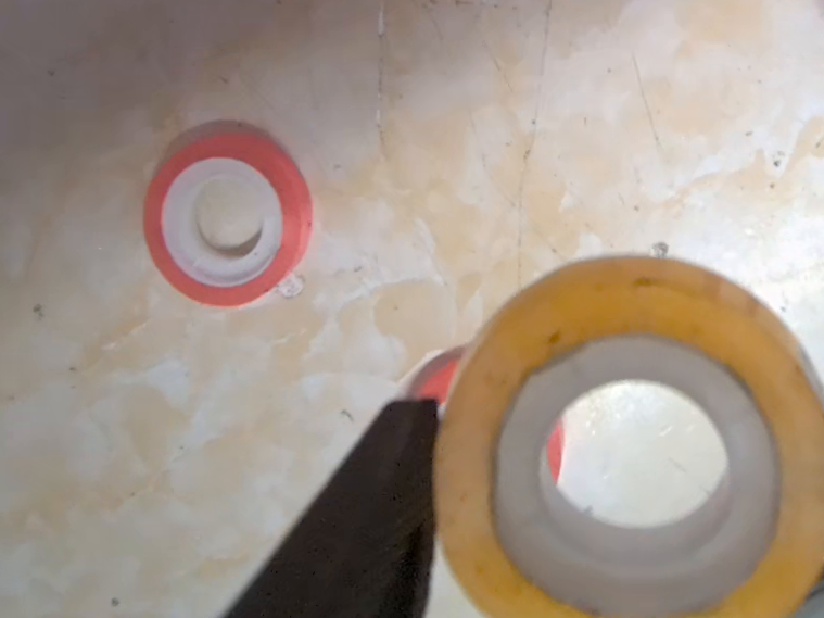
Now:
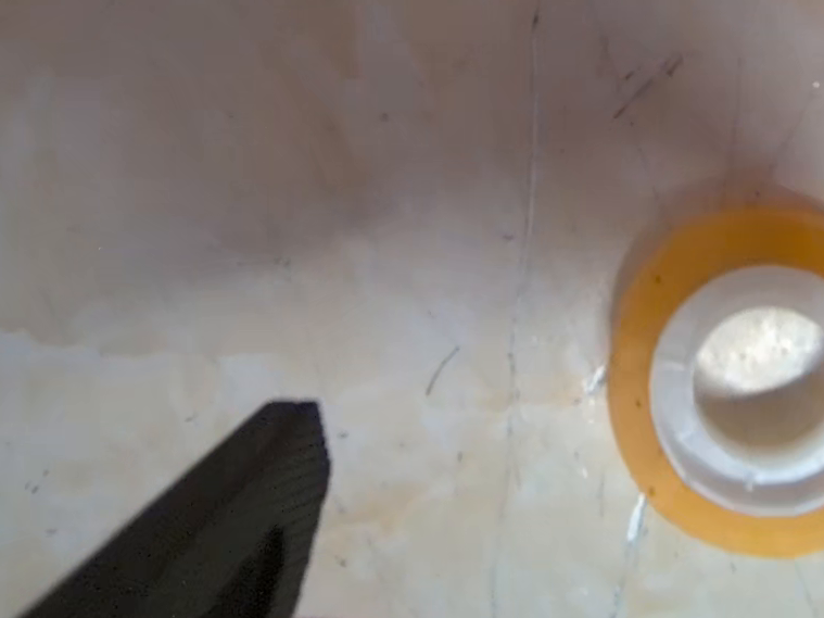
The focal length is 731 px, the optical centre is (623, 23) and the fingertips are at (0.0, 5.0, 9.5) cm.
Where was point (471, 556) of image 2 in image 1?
[295, 61]
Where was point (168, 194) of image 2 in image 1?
out of view
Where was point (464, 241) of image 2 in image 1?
out of view
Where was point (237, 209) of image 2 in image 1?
out of view
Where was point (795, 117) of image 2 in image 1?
out of view
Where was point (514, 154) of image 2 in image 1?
out of view
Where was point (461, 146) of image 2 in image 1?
out of view
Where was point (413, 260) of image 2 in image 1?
out of view
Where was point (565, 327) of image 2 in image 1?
out of view
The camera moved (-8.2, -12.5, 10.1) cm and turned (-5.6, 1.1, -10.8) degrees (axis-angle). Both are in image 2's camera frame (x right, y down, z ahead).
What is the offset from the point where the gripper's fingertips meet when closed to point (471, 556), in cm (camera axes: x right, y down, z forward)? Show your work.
Match in image 1: (295, 61)
Lens distortion: small
Corrected for the turn = (295, 61) rotated by (5.6, -1.1, 10.8) degrees = (282, -74)
Shift in y = -74 - 556 = -630 px
Pixels from centre = -74 - 23 = -97 px
Depth = (focal length * move down - pixels from centre * move ahead) / shift = (731 * (-12.5) - (-97) * 10.1) / (-630) = (-9137.5 - (-979.7)) / (-630) = -8157.8 / (-630) = 12.9 cm
Right of the camera ~ -2.7 cm
Down from the camera ~ 8.8 cm
From the fingertips = (right, down, depth) - fingertips = (-2.7, 8.8, 12.9) - (0.0, 5.0, 9.5) = (-2.7, 3.8, 3.4) cm
If I closed now, would that point be between the fingertips? no
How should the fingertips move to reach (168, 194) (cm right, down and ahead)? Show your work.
Match in image 1: out of view, so can't triangulate
Depth by eye ~ 12.6 cm
Right of the camera ~ -7.9 cm
Down from the camera ~ 2.8 cm
From the fingertips = (right, down, depth) - fingertips = (-7.9, 2.8, 12.6) - (0.0, 5.0, 9.5) = (-7.9, -2.2, 3.1) cm
If I closed now, would that point be between the fingertips? no
